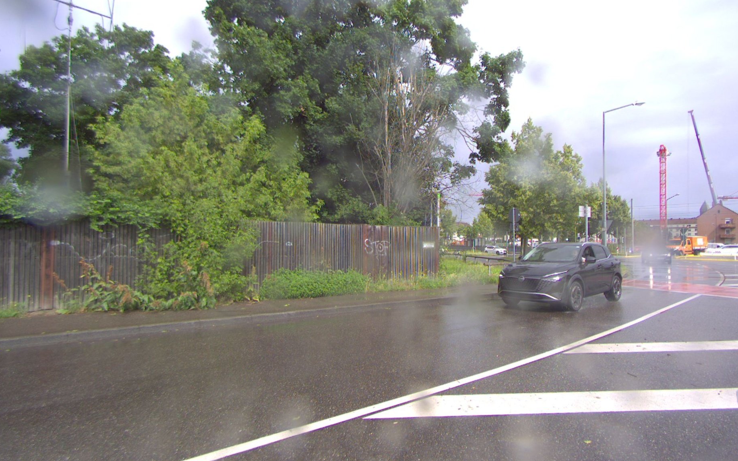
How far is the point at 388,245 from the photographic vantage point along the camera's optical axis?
13.5 metres

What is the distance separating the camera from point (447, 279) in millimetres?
13920

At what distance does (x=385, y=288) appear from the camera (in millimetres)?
12337

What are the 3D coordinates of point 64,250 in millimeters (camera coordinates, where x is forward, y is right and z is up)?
(8507, -6497, -418)

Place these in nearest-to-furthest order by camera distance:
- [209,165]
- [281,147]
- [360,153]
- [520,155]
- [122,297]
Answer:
[122,297] < [209,165] < [281,147] < [360,153] < [520,155]

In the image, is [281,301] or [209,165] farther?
[209,165]

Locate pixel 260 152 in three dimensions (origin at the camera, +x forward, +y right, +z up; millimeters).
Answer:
(12808, -3497, 2410)

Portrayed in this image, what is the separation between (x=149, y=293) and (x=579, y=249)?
11232 mm

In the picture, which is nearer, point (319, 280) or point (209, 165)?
point (319, 280)

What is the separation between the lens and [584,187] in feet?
96.2

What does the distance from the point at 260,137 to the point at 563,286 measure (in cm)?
1047

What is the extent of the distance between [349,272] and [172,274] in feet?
15.8

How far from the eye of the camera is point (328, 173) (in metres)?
15.8

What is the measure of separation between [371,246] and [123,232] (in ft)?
22.7

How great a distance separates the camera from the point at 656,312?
27.5ft

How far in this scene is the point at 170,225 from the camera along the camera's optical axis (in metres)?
9.50

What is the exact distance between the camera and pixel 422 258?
1427 cm

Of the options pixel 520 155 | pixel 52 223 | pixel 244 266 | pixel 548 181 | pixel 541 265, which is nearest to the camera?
pixel 52 223

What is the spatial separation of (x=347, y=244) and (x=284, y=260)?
213 centimetres

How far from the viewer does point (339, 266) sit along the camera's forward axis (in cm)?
1226

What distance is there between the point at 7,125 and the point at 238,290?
911 inches

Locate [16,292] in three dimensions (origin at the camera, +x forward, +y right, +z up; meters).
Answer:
(8.06, -7.11, -1.20)

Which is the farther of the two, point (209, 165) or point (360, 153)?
point (360, 153)
